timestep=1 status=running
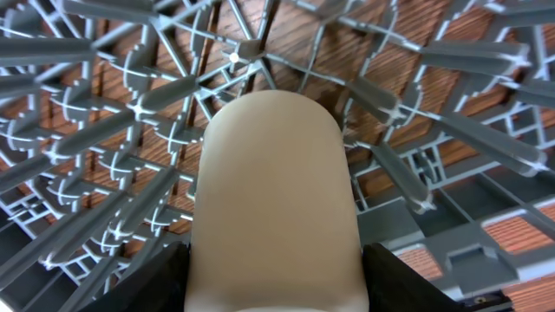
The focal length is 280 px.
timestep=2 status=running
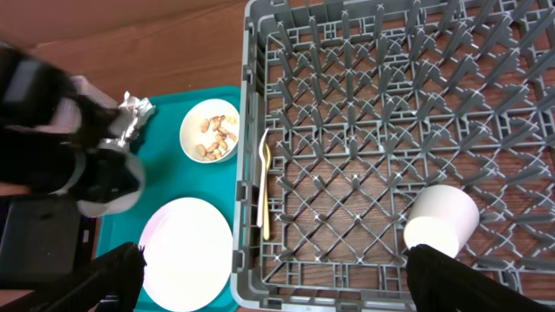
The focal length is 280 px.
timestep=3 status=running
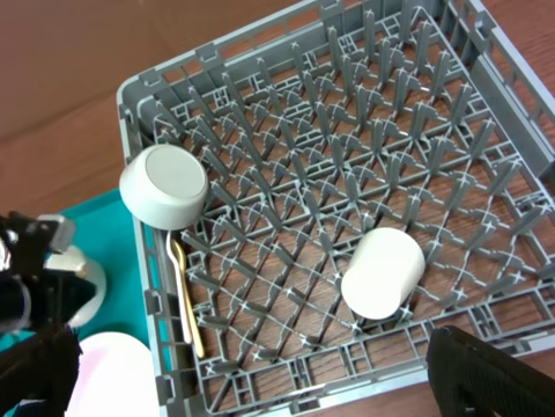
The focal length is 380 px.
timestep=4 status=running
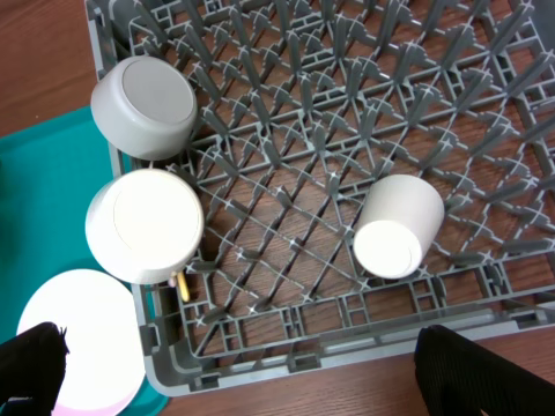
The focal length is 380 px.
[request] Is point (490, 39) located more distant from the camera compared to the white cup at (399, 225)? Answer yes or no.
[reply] Yes
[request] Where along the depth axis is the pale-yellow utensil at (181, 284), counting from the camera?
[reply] Around 425mm
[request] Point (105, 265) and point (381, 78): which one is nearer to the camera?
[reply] Point (105, 265)
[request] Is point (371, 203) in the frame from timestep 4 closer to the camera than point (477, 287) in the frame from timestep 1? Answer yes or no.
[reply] No
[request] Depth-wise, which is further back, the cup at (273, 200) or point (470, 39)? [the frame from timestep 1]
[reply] Point (470, 39)
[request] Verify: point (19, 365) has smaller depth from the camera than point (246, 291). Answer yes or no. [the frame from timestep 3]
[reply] Yes
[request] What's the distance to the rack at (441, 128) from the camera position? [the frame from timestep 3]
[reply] Around 505mm
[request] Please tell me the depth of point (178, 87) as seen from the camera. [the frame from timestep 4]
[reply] Around 406mm
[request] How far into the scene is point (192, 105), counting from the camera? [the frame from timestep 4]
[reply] Around 410mm
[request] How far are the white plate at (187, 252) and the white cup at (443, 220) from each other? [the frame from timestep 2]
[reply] Around 400mm
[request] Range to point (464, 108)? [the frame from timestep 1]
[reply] Around 204mm
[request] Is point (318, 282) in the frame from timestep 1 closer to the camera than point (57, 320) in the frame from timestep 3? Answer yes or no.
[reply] Yes
